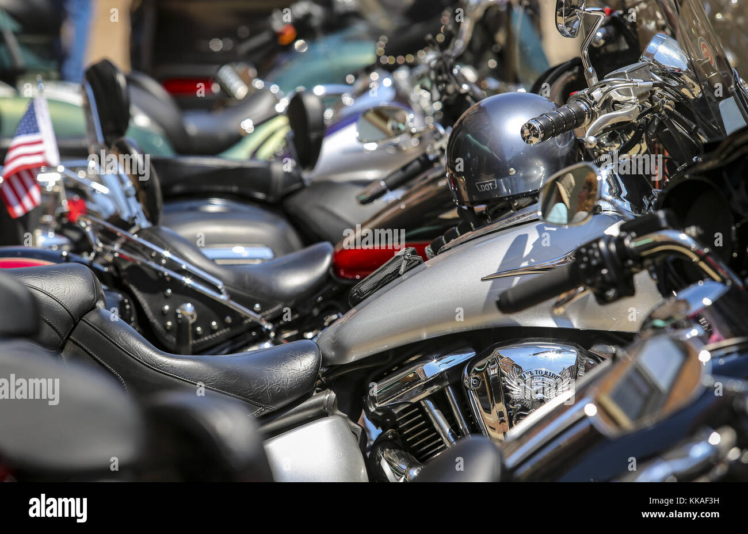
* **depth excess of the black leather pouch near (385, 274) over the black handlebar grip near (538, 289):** 49 cm
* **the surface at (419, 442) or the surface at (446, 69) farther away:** the surface at (446, 69)
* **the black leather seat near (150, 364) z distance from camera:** 193 cm
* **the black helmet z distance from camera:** 202 cm
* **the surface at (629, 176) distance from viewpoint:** 200 cm
